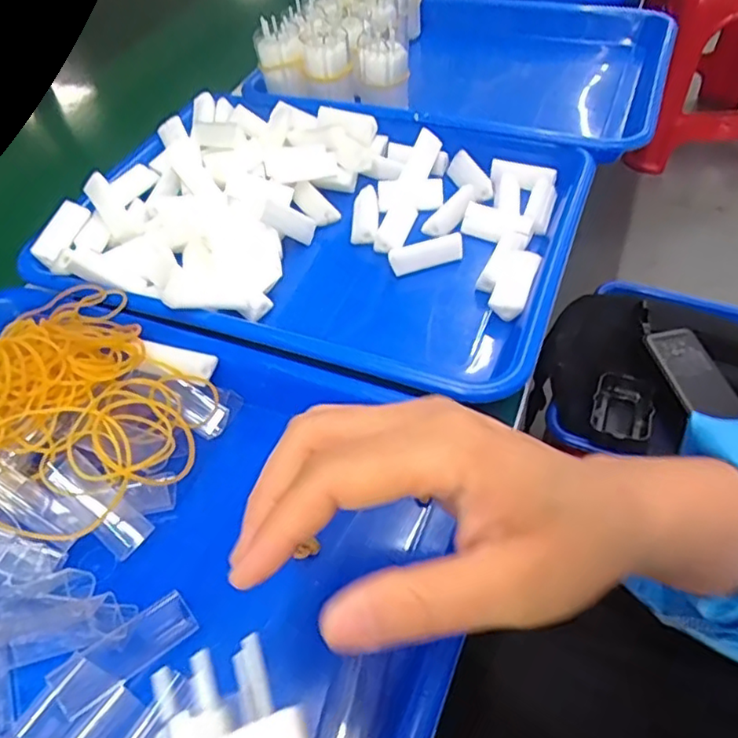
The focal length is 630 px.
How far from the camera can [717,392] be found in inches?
23.80

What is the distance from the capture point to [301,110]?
0.50 metres

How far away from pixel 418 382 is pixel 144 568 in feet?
0.52

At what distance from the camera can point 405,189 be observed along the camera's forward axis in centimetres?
44.3

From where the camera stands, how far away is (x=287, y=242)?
16.69 inches

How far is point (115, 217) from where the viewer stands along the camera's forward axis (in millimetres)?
431

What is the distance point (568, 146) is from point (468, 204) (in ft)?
0.32

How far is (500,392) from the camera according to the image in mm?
312

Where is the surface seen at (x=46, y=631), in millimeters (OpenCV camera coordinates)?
(-138, 112, 268)

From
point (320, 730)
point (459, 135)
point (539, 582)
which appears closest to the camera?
point (539, 582)

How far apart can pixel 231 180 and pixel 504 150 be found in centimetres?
20.6

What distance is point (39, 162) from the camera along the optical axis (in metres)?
1.55

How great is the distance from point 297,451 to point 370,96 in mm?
407

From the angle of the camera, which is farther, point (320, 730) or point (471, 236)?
point (471, 236)

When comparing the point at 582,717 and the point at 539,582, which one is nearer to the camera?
the point at 539,582

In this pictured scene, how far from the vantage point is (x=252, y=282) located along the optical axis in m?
0.39

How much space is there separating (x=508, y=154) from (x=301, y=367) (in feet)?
0.86

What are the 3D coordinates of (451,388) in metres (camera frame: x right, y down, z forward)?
(0.041, 0.010, 0.314)

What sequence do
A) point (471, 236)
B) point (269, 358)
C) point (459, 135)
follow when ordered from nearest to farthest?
point (269, 358) < point (471, 236) < point (459, 135)

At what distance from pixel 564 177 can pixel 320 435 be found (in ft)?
1.08

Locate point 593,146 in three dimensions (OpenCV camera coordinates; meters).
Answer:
(0.159, -0.158, 0.444)

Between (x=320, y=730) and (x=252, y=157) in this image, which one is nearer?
(x=320, y=730)

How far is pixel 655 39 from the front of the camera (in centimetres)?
58.1
